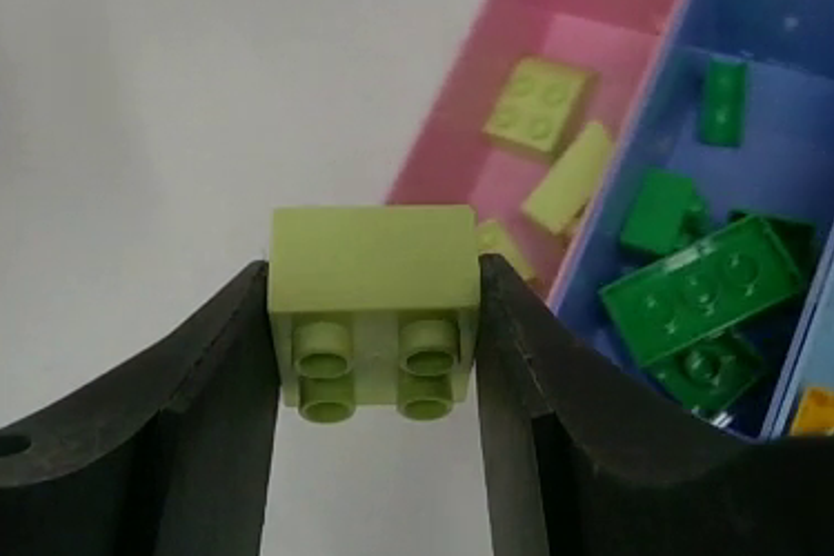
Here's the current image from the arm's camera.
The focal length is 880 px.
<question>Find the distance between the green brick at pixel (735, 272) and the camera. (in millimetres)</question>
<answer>307 millimetres</answer>
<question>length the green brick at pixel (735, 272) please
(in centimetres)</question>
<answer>6.4 centimetres</answer>
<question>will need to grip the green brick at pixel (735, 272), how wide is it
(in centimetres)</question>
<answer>3.1 centimetres</answer>
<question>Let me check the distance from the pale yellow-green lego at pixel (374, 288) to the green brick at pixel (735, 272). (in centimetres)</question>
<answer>21.4 centimetres</answer>
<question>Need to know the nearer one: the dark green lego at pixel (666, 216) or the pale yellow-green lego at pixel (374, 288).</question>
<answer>the pale yellow-green lego</answer>
